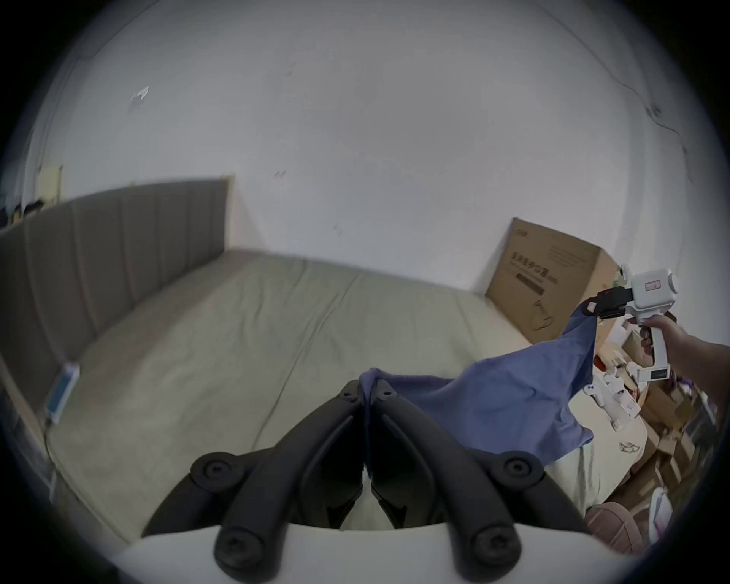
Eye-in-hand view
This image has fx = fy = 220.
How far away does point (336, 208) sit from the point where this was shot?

973 millimeters

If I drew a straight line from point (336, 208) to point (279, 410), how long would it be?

887 millimeters

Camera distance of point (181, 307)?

486 millimeters

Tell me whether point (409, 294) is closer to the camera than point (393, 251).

Yes

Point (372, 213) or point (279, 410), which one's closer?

Point (279, 410)

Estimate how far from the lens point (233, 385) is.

342 millimeters

